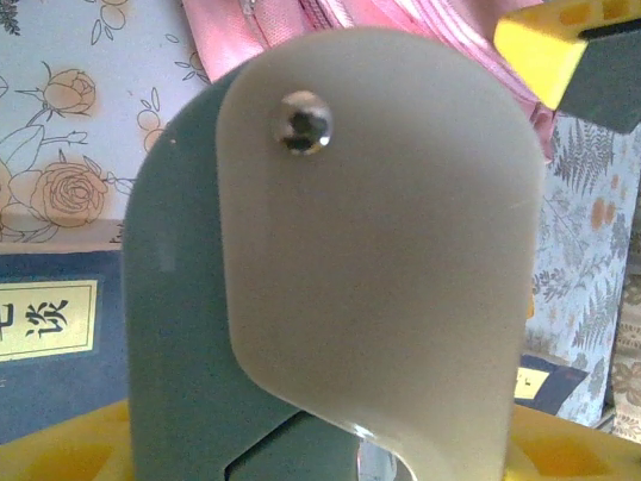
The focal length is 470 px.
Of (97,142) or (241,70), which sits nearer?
(241,70)

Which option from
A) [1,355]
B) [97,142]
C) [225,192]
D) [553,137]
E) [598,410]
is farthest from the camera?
[598,410]

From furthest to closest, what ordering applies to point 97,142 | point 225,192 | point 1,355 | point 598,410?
1. point 598,410
2. point 97,142
3. point 1,355
4. point 225,192

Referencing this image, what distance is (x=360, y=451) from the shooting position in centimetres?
6.2

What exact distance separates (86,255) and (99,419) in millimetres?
115

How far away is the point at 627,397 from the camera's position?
2.351 ft

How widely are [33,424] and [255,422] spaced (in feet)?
0.537

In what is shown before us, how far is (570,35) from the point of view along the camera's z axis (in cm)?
16.7

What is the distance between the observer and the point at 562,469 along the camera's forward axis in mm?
71

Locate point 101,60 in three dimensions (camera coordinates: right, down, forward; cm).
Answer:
(-8.8, -7.2, 18.2)

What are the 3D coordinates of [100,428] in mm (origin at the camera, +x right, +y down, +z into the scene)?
(-36, 31, 73)

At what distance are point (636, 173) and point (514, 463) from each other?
27.56 inches

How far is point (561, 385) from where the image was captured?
0.476 m

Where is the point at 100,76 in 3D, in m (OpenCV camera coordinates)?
(-0.088, -0.066, 0.182)

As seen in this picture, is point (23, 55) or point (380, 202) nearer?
point (380, 202)

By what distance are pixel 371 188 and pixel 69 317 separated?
16.5cm

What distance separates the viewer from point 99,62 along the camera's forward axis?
18.1 centimetres

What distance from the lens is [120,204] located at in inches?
7.67

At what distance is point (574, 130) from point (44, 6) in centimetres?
48.2

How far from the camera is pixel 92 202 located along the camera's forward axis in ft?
0.614

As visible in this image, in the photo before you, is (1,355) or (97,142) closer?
(1,355)

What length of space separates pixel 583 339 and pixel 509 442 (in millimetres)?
613

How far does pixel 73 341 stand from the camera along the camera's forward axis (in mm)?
179
